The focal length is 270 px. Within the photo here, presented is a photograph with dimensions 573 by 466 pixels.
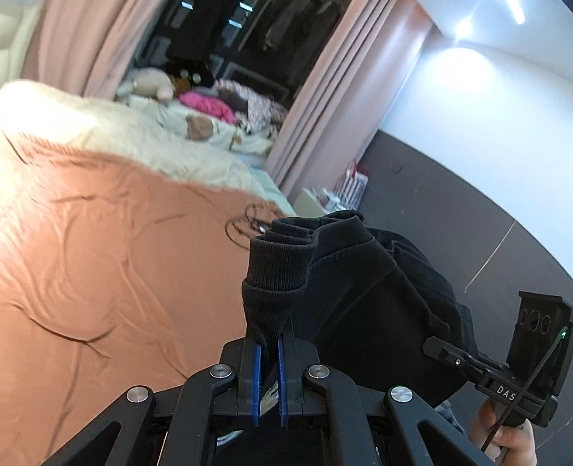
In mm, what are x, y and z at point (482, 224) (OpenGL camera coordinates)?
(1187, 67, -1296)

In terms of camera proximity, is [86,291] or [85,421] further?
[86,291]

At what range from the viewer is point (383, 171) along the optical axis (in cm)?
196.5

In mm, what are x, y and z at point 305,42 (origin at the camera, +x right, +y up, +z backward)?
(186, 1549, -1782)

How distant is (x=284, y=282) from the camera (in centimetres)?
10.2

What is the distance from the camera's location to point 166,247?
69.6 centimetres

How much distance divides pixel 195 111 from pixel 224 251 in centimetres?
119.3

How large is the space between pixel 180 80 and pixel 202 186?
47.32 inches

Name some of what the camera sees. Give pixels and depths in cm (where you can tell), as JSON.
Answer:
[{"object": "cream blanket", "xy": [125, 133], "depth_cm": 91.8}, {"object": "orange bedspread", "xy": [69, 260], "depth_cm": 46.7}, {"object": "black sweatshirt", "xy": [370, 290]}]

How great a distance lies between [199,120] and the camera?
61.04 inches

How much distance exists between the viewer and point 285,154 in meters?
1.794

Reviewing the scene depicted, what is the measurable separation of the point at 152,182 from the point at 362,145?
1.643m

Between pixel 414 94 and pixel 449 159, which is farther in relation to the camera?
pixel 414 94

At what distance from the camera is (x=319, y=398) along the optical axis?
0.069 metres

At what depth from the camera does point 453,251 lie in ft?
4.675

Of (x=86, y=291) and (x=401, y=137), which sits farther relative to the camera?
(x=401, y=137)

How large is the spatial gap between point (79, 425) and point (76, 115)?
1113mm

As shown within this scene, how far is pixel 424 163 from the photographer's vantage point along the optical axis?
1.687 m
